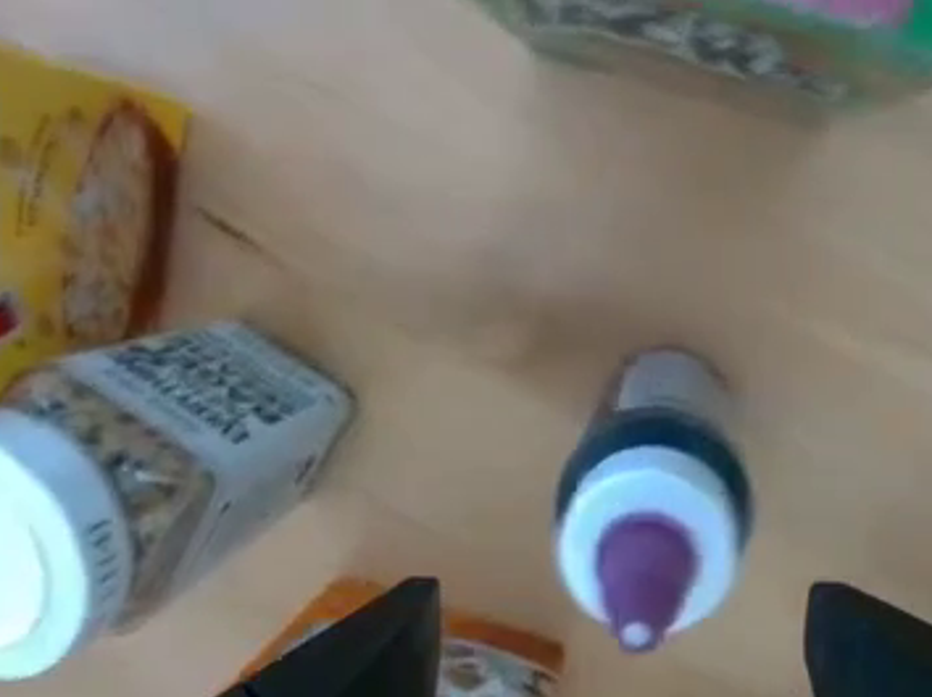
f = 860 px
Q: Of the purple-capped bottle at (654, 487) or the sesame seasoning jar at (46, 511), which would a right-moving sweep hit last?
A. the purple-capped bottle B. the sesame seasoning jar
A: A.
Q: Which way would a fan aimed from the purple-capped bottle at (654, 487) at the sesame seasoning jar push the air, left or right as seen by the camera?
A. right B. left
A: B.
